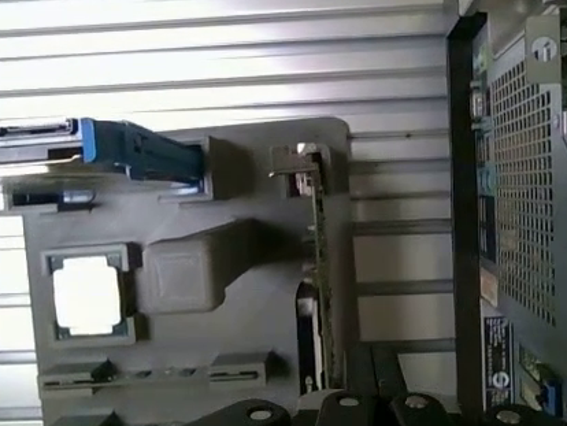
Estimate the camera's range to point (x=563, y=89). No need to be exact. about 0.19 meters
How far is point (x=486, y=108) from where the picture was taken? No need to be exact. about 0.29 meters
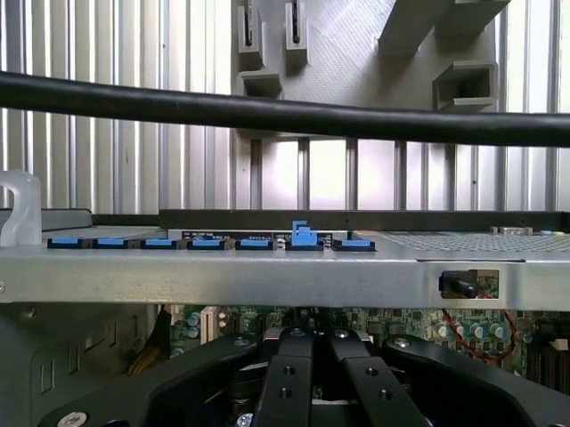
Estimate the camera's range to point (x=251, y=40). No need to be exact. about 0.26 meters
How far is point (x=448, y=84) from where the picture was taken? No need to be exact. about 0.26 meters
